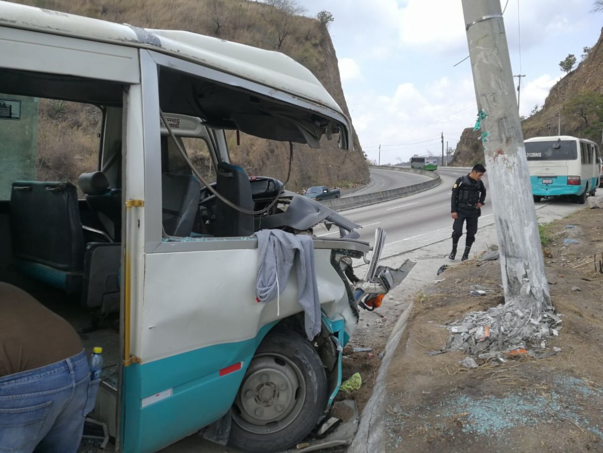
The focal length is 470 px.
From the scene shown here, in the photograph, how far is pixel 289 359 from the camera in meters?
3.04

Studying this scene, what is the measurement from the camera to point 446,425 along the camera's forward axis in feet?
9.55

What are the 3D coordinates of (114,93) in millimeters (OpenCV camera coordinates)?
(-1360, -966, 3395)

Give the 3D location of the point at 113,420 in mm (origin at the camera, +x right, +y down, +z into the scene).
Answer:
(-981, 1012, 2441)

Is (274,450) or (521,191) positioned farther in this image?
(521,191)

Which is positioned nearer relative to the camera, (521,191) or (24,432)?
(24,432)

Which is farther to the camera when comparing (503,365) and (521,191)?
(521,191)

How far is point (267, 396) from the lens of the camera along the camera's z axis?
9.86 ft

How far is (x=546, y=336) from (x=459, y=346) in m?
0.71

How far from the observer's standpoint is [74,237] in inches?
132

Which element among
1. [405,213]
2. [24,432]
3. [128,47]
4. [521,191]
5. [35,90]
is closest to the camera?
[24,432]

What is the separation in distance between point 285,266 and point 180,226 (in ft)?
2.41

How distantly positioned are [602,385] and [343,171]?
132ft

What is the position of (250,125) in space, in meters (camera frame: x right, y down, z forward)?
(-0.46, -0.91, 4.22)

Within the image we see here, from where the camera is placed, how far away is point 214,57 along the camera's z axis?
262 centimetres

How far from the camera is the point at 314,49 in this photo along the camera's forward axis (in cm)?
4575

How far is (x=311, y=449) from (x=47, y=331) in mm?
1969

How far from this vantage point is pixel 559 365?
3424 millimetres

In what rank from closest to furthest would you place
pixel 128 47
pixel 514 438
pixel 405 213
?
pixel 128 47 → pixel 514 438 → pixel 405 213

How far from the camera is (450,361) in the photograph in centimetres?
377

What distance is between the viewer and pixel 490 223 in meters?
13.7

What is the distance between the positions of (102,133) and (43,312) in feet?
9.31

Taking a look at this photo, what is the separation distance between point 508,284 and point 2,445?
3.95m
